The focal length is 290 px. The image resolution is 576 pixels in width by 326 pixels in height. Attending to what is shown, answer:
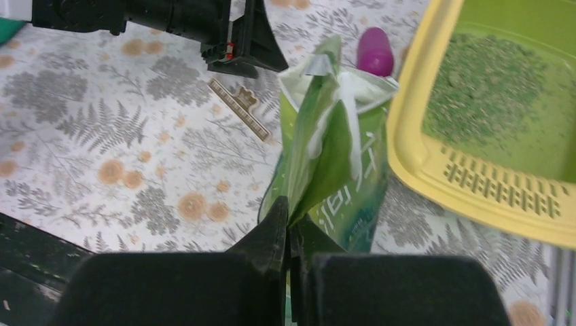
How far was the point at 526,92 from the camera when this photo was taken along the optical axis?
454 millimetres

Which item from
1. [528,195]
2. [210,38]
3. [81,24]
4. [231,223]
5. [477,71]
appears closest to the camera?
[81,24]

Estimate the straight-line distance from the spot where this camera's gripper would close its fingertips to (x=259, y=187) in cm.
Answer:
29.2

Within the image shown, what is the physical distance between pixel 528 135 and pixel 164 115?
56.9 cm

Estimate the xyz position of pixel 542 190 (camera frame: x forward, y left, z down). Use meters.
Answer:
(0.320, -0.277, 0.027)

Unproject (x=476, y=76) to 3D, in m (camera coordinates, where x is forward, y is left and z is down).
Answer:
(0.455, -0.291, -0.141)

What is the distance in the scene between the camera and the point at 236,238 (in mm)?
416

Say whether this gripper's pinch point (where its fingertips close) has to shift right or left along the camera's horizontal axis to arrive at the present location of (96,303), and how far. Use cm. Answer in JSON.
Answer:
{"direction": "left", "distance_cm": 2.0}

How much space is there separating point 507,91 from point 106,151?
0.639 meters

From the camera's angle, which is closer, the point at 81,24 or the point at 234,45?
the point at 81,24

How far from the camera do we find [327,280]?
3.3cm

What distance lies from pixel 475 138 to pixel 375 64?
187mm

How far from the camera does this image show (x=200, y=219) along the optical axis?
1.399 feet

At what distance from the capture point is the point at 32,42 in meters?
0.548

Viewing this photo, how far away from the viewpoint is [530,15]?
446mm

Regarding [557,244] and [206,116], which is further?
[206,116]

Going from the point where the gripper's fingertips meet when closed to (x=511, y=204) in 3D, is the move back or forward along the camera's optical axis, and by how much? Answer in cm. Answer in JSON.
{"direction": "forward", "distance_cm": 16.3}

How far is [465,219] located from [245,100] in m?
0.376

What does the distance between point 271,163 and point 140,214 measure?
0.209 meters

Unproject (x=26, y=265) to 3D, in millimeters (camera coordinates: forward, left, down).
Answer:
(416, 379, 141)

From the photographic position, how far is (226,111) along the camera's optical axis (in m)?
0.480

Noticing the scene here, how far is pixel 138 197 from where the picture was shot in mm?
442

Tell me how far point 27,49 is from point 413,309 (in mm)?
756

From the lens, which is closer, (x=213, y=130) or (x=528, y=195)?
(x=528, y=195)

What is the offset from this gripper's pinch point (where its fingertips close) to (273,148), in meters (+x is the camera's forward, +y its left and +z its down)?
(0.307, 0.026, -0.046)

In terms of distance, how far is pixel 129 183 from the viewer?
0.449 metres

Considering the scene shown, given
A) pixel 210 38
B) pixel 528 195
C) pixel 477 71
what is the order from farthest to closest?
pixel 477 71 → pixel 210 38 → pixel 528 195
